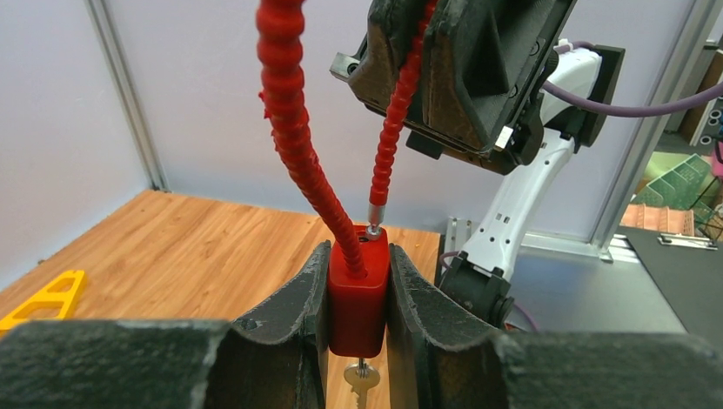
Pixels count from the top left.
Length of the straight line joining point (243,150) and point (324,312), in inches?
31.9 in
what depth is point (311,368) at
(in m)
0.078 m
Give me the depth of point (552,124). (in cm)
45.5 cm
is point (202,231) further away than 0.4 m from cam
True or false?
true
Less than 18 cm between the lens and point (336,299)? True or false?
true
